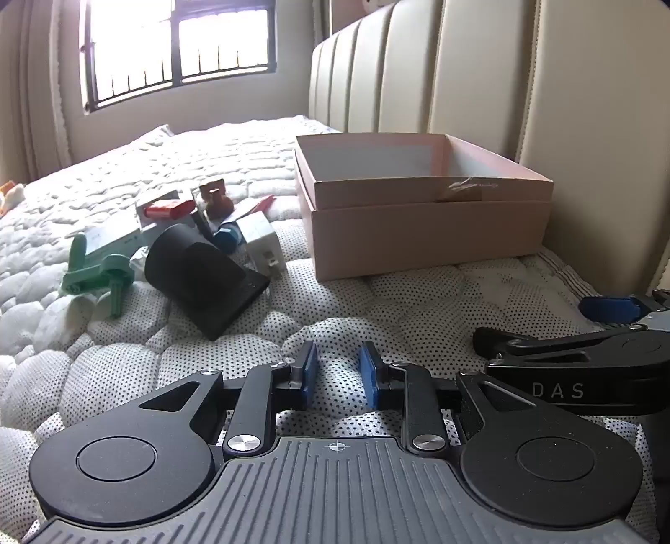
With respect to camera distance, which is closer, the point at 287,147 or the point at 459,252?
the point at 459,252

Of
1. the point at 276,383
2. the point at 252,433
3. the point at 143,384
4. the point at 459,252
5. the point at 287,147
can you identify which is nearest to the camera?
the point at 252,433

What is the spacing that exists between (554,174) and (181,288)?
0.320 m

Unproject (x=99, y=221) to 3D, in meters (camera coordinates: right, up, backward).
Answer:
(-0.327, 0.076, -0.337)

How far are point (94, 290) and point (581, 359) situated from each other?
30.7 cm

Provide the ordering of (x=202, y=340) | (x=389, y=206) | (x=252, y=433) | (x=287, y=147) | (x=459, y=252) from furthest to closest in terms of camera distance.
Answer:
(x=287, y=147) → (x=459, y=252) → (x=389, y=206) → (x=202, y=340) → (x=252, y=433)

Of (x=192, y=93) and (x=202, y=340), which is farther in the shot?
(x=192, y=93)

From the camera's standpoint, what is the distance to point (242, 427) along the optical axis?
66 mm

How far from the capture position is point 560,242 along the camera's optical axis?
0.236m

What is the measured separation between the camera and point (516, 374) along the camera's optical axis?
0.108 metres

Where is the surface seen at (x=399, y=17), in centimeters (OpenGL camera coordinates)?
(11.5, 47.2, -41.5)

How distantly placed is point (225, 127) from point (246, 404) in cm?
120.4

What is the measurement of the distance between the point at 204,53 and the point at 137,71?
18.96 inches

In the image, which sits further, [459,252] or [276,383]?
[459,252]

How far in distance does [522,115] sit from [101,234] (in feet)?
1.431

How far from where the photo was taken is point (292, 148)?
612mm

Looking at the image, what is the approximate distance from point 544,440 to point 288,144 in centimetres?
70.6

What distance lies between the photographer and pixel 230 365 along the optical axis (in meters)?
0.146

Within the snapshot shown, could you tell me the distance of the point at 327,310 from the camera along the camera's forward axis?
0.621ft

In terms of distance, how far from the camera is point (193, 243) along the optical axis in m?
0.179

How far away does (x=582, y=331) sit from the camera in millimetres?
161

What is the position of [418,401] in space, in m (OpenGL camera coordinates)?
(0.022, -0.034, -0.079)

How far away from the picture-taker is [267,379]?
9.0cm
